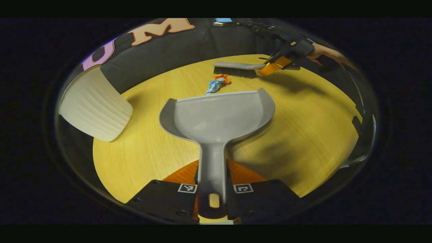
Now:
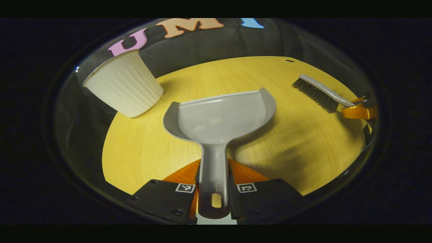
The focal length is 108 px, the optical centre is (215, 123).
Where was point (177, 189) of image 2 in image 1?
on the gripper
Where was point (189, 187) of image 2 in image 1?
on the gripper
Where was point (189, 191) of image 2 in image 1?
on the gripper
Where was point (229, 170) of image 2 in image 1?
on the gripper
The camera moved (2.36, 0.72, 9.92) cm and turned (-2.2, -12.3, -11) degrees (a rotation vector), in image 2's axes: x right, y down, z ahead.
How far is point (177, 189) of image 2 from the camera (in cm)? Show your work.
In image 1: it moves with the camera, so can't triangulate
Depth ≈ 6.4 cm
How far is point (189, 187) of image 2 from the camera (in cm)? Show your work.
In image 1: it moves with the camera, so can't triangulate
Depth ≈ 6.8 cm
